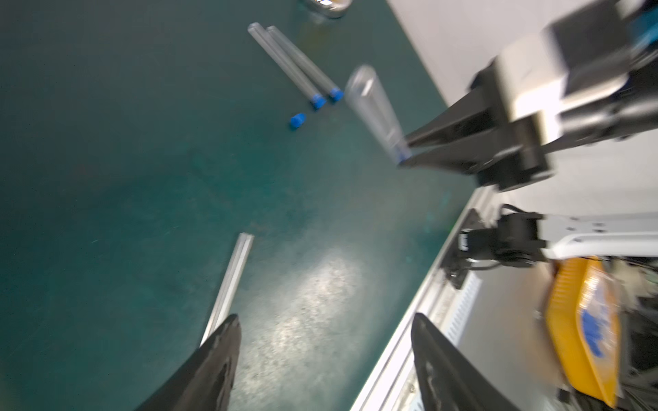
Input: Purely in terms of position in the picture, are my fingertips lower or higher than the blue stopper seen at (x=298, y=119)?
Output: lower
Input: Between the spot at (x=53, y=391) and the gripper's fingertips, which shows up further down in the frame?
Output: the spot at (x=53, y=391)
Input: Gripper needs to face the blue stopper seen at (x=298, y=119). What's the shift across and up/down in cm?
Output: left by 4 centimetres, then up by 3 centimetres
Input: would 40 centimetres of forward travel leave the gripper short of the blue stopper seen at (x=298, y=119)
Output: no
